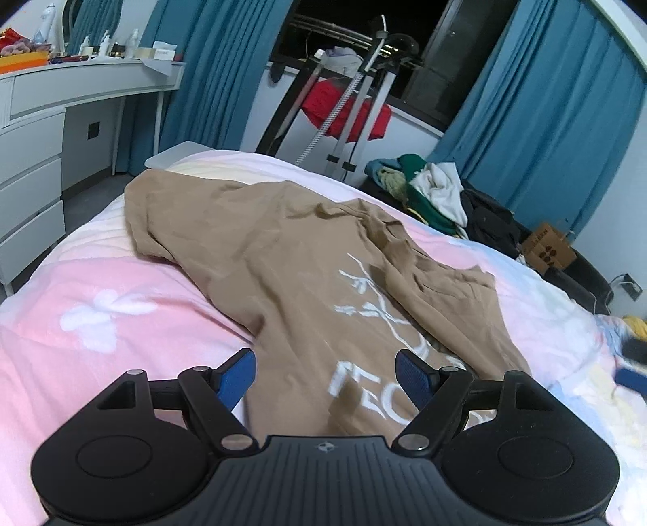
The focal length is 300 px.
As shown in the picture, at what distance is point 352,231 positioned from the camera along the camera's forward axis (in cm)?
41.2

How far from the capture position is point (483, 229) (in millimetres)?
1242

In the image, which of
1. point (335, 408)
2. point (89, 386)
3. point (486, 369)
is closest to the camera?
point (89, 386)

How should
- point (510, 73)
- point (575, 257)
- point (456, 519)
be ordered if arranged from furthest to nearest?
point (575, 257) > point (510, 73) > point (456, 519)

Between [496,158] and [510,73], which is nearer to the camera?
[510,73]

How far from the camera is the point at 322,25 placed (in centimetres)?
158.3

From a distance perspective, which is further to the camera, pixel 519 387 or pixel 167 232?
pixel 167 232

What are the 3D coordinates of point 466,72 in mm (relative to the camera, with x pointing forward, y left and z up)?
(1413, -908, 1271)

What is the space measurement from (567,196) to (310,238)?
7.181ft

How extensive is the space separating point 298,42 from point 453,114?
1233 millimetres

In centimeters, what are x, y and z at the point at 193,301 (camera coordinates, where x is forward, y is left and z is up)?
(22.9, 10.3, -2.1)

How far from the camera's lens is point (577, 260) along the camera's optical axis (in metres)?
1.47

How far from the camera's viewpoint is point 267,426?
174 millimetres

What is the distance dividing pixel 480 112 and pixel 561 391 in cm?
156.4

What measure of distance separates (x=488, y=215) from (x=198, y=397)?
1471 mm

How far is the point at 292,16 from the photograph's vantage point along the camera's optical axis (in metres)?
1.40

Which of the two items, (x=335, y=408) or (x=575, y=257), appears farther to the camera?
(x=575, y=257)

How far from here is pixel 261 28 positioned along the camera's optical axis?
1.25 m

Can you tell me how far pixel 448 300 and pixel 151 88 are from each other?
1601 millimetres

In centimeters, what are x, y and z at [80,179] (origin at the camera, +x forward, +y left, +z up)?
(131.1, 143.5, 57.8)

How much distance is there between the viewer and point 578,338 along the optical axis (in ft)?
1.75

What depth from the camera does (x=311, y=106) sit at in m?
1.17

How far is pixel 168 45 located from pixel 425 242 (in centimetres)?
175.9
